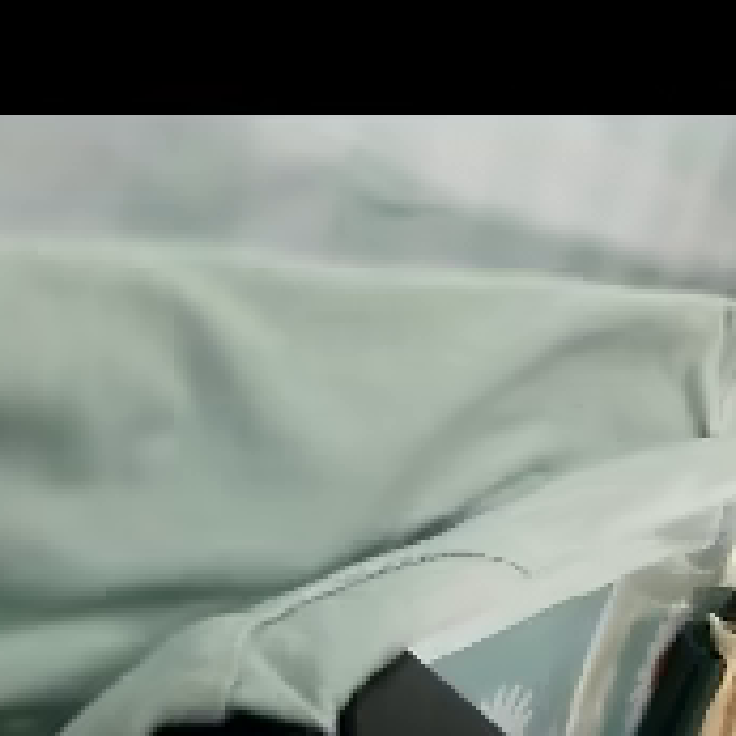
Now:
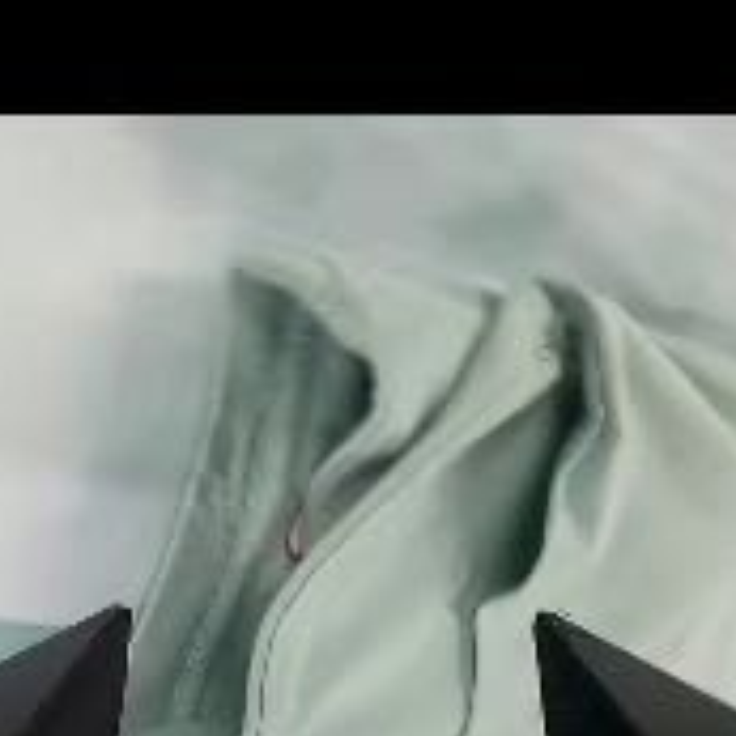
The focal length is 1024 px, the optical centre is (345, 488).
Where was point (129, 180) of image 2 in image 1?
out of view
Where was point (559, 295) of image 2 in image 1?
moved
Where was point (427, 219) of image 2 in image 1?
out of view
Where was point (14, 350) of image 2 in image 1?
out of view
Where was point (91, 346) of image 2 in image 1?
out of view
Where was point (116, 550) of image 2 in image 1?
out of view
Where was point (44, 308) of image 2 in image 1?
out of view
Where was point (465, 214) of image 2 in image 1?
out of view
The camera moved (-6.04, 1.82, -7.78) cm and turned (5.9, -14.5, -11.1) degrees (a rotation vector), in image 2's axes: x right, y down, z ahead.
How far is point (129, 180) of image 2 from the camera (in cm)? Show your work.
Same point in image 1: out of view, so can't triangulate
Depth ~ 22.8 cm
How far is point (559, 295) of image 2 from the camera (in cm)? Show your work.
Same point in image 1: it moved, so can't triangulate
Depth ~ 31.1 cm
